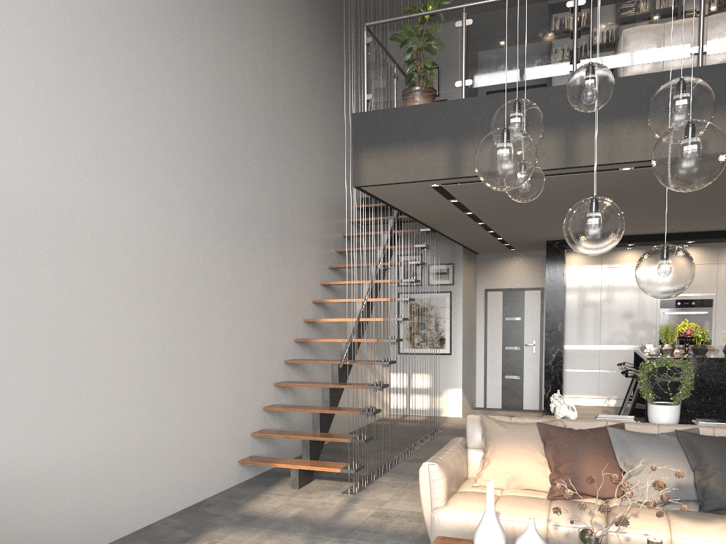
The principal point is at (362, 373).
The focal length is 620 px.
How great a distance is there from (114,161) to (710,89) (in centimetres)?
360

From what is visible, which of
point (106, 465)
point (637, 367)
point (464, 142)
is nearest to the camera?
point (106, 465)

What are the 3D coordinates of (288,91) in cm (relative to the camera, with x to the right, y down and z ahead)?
(-79, -301, 662)

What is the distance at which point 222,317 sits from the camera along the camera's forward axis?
5.54m

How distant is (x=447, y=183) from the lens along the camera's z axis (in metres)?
5.16

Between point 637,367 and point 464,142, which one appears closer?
point 464,142

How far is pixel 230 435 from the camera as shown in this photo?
570 centimetres

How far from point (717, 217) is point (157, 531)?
21.9 ft

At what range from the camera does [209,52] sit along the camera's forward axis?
527cm

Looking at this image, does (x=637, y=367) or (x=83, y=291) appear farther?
(x=637, y=367)

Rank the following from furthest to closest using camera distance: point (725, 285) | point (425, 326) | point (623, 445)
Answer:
point (425, 326) → point (725, 285) → point (623, 445)

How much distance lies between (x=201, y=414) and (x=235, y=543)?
1389 mm

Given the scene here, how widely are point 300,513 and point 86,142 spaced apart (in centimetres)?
306

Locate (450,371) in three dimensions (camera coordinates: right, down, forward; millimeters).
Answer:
(1375, -22, 9747)

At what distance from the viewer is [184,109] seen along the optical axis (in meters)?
4.97

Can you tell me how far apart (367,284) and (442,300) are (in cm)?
270

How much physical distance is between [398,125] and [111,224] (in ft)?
7.81

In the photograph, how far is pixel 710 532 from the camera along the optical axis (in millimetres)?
3354

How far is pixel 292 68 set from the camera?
263 inches

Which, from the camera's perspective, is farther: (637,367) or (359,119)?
(637,367)

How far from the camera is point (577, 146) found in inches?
180

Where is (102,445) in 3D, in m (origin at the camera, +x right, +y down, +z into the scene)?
(-1.77, 0.50, 4.22)

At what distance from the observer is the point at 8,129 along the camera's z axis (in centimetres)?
350
